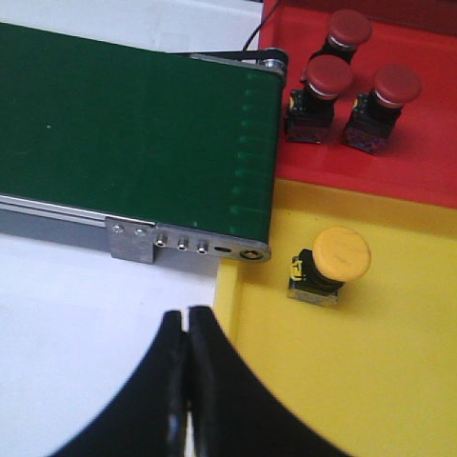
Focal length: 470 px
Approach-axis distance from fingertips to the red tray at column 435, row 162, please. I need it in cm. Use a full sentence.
The axial distance from the jaws to the red tray at column 435, row 162 is 32.6 cm.
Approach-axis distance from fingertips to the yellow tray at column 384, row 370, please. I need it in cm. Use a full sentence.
The axial distance from the jaws to the yellow tray at column 384, row 370 is 18.7 cm.
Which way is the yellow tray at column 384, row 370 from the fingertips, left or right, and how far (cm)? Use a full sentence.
The lateral offset of the yellow tray at column 384, row 370 from the gripper fingertips is 14.2 cm right.
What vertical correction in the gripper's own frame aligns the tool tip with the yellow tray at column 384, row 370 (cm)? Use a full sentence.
The up/down move of the end effector in its own frame that lines it up with the yellow tray at column 384, row 370 is 15.5 cm down.
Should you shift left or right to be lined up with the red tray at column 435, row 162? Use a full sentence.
Horizontally, the red tray at column 435, row 162 is offset from the gripper to the right.
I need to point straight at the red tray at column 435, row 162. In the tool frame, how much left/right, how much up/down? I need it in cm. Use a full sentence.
The sideways and vertical offset from the gripper's axis to the red tray at column 435, row 162 is 22.5 cm right and 3.3 cm down.
